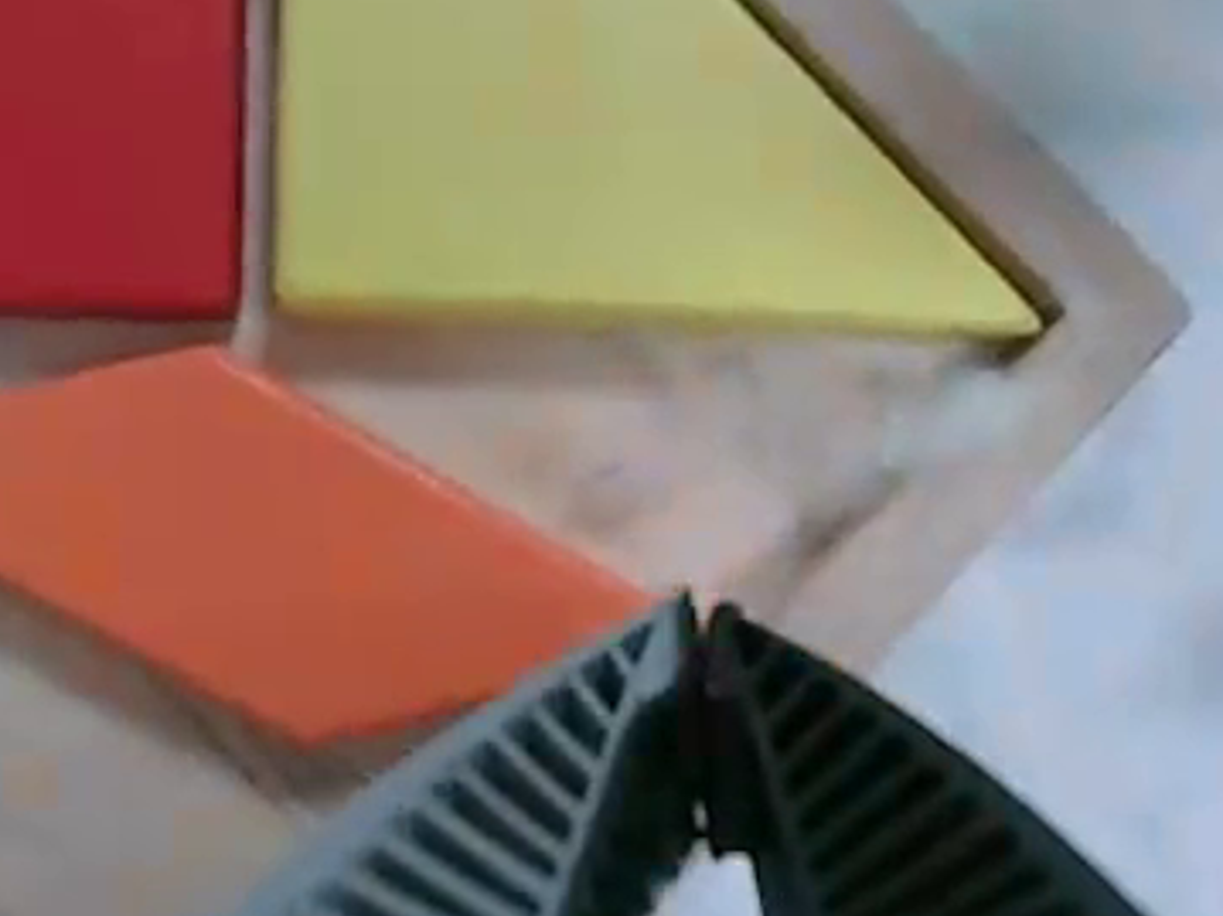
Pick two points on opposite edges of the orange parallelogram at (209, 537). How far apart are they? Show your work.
Real span ≈ 2.5 cm
Endpoints: (143, 661), (290, 388)
Span in pixels = √((290 − 143)² + (661 − 388)²) = 310 px
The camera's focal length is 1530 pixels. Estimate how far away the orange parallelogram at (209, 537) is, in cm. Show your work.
Distance = focal length × real span / span in pixels = 1530 × 2.5 / 310 = 12.3 cm
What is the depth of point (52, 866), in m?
0.126
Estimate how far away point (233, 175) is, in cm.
13.0
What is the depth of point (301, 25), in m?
0.133
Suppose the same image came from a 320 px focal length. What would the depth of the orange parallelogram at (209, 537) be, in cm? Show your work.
Distance = focal length × real span / span in pixels = 320 × 2.5 / 310 = 2.6 cm
